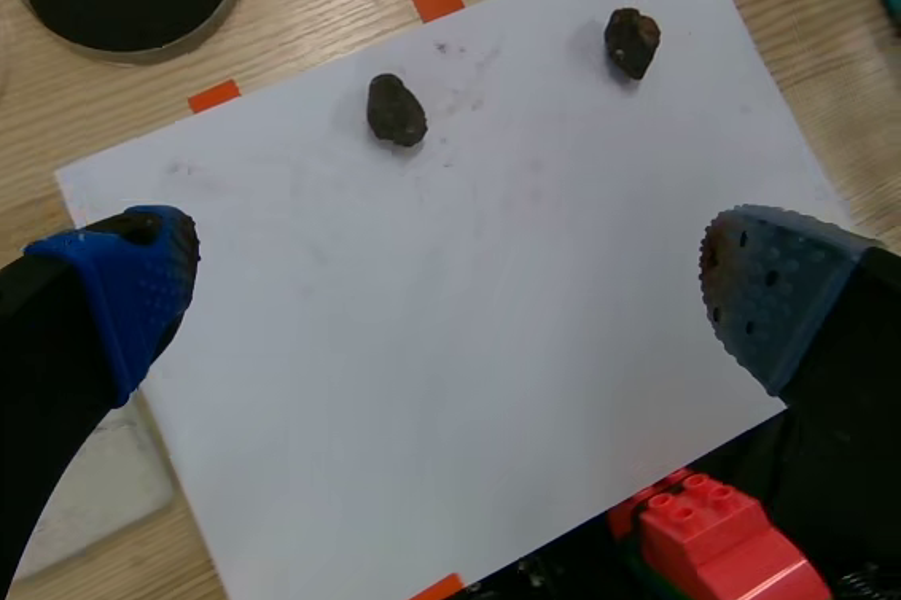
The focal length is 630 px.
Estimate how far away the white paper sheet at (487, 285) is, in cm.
26.5
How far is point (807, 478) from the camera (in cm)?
25.9
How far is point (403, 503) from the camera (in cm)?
23.8
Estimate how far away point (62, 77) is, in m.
0.24
